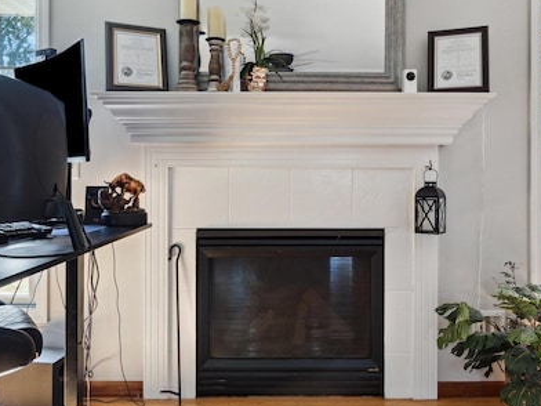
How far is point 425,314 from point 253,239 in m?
0.92

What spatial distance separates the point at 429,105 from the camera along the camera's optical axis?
208 cm

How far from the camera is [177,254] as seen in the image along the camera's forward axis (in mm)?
2375

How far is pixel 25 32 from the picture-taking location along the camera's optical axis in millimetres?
2564

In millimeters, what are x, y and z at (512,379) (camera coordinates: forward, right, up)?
(1911, 1020, -740)

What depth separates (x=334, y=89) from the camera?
2316 millimetres

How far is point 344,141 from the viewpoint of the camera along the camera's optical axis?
2.23m

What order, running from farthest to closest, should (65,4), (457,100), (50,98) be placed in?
(65,4), (457,100), (50,98)

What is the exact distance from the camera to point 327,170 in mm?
2309

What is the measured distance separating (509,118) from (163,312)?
1.97m

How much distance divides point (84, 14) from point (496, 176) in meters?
2.21

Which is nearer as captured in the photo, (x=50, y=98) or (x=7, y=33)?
(x=50, y=98)

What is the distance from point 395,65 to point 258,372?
1.66 meters

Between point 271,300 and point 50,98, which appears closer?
point 50,98

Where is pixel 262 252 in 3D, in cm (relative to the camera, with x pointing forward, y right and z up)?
(233, -3, -24)

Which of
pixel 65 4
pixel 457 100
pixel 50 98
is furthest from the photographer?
pixel 65 4

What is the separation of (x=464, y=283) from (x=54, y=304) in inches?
80.5

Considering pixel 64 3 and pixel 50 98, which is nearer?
pixel 50 98

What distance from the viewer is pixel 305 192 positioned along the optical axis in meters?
2.32

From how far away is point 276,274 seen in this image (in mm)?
2374

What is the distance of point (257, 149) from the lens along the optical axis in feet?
7.59

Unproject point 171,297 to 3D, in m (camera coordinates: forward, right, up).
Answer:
(2.39, -0.48, -0.46)

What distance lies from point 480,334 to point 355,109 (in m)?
1.16
